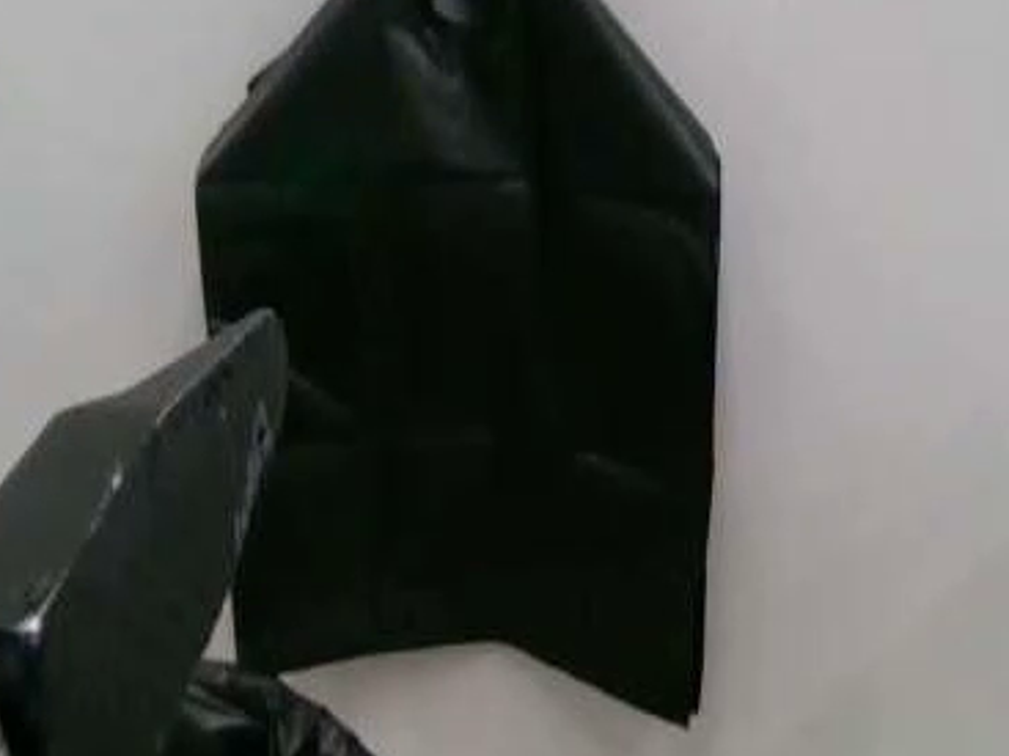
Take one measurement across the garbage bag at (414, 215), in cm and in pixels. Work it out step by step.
True size ≈ 28.7 cm
Edges: (198, 208), (717, 225)
Size in the image = √((717 - 198)² + (225 - 208)²) = 519 px
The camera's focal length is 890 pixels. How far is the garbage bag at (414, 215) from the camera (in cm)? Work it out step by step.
Distance = focal length × true size / size in the image = 890 × 28.7 / 519 = 49.2 cm
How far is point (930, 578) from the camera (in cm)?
54.7
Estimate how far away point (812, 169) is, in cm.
50.5
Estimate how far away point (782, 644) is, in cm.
56.9
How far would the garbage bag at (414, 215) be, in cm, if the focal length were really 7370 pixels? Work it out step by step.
Distance = focal length × true size / size in the image = 7370 × 28.7 / 519 = 407.6 cm
